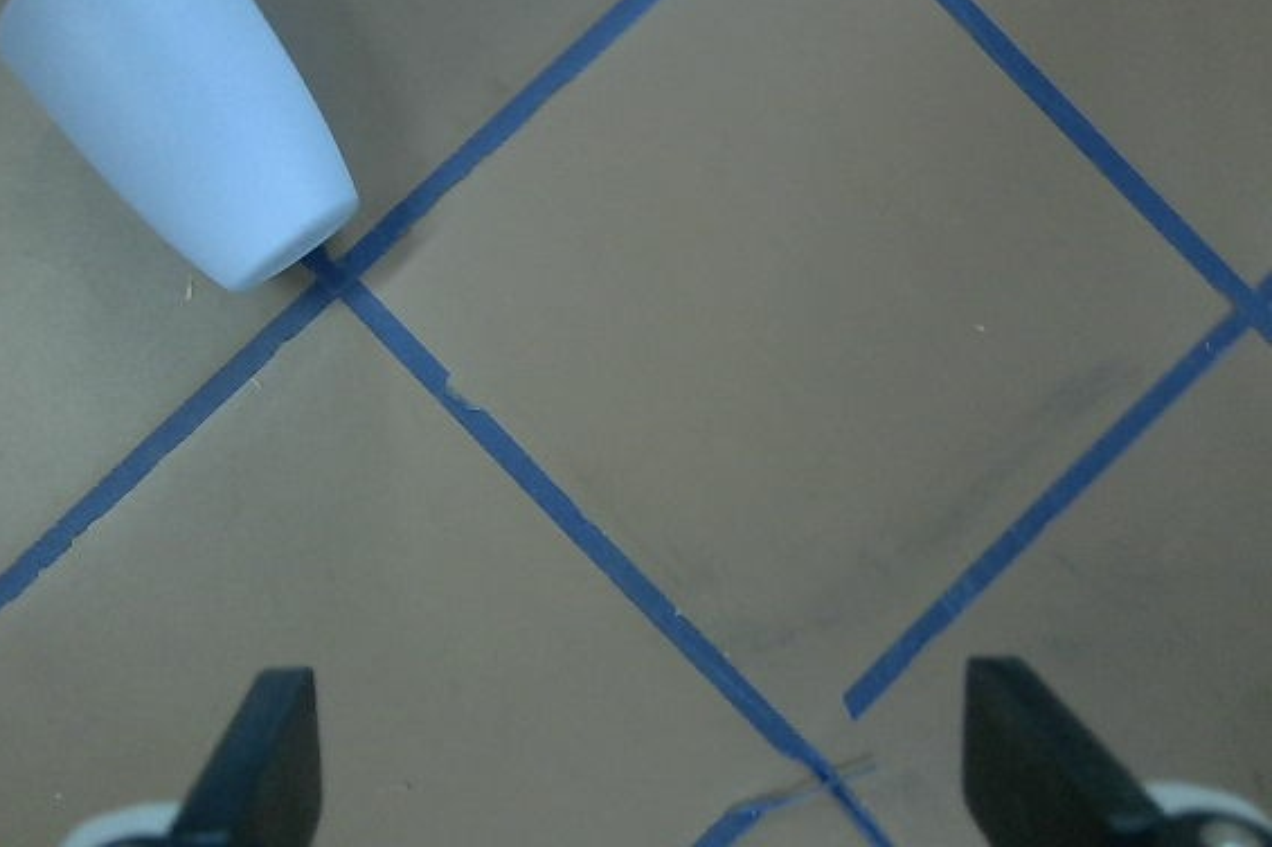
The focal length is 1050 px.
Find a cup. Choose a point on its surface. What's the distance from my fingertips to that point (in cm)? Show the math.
Where the fingertips would meet: at (633, 686), depth ~ 16.0 cm
Cup: at (138, 37), depth ~ 31.6 cm
Ahead = object depth - fingertip depth = 31.6 - 16.0 = 15.6 cm
Right of the fingertips ~ -13.8 cm
Down from the fingertips ~ -14.0 cm
Total distance = sqrt(ahead**2 + right**2 + down**2) = sqrt(15.6**2 + (-13.8)**2 + (-14.0)**2) = 25.1 cm
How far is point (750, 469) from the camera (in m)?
0.385
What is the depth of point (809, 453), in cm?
38.5
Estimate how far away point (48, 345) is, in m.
0.382
